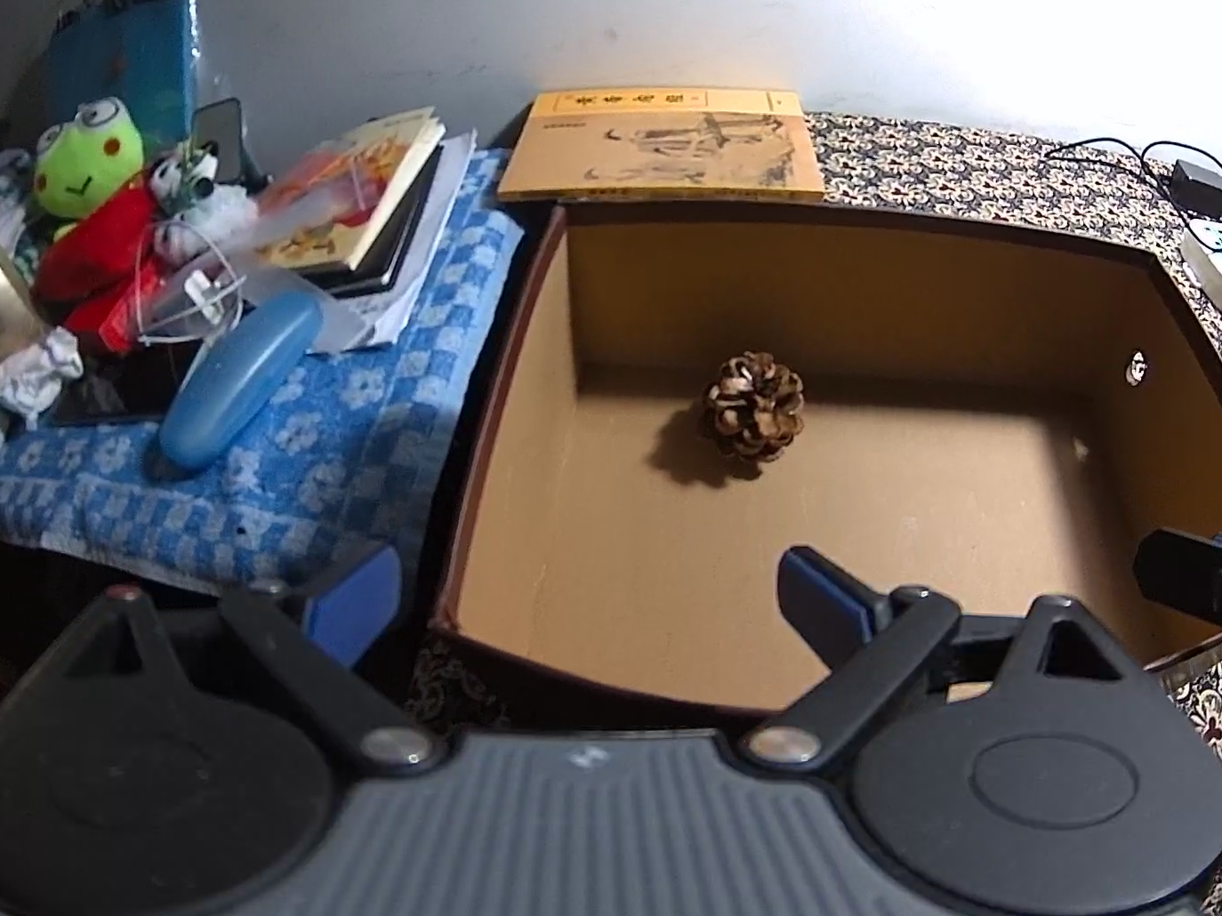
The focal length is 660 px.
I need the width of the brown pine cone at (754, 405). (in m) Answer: around 0.048 metres
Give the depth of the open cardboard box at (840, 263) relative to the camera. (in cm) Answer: around 29.3 centimetres
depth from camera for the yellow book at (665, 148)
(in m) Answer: around 0.508 metres
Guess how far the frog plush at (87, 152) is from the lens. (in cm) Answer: around 46.4 centimetres
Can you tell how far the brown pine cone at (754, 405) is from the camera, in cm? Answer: around 29.9 centimetres
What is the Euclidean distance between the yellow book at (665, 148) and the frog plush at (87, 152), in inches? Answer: around 21.5 inches
